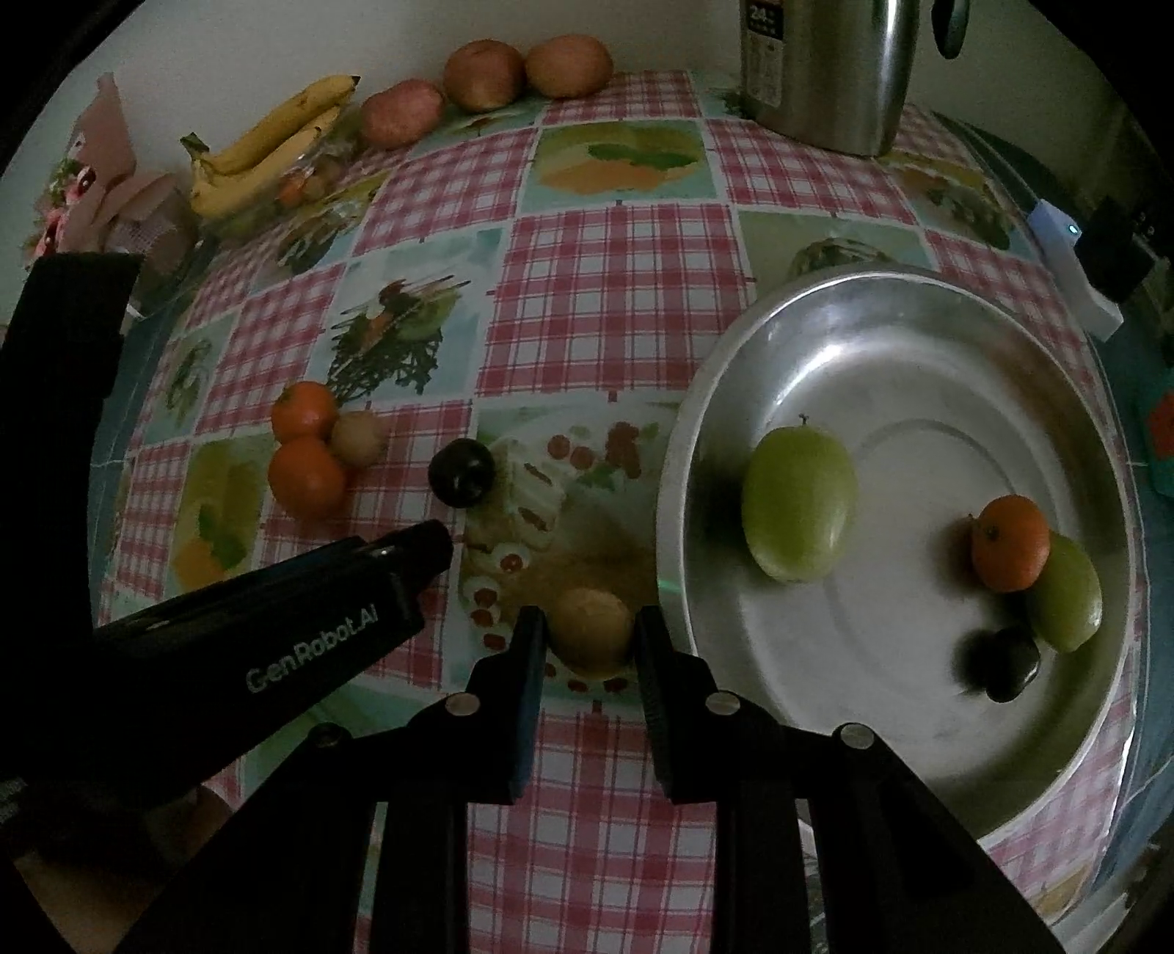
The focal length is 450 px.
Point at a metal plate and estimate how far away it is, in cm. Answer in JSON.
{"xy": [916, 309], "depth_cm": 14.4}
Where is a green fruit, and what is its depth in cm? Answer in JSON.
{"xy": [799, 503], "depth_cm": 12.3}
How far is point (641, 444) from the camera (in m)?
0.173
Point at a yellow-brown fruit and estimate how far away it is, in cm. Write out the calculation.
Position in the image: (591, 630)
Endpoints: (590, 588), (590, 673)
Size in the image = 673 - 588 = 85 px
True size: about 2.3 cm
Distance = focal length * true size / size in the image = 450 * 2.3 / 85 = 12.2 cm
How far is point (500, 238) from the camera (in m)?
0.222
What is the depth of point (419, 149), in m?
0.285
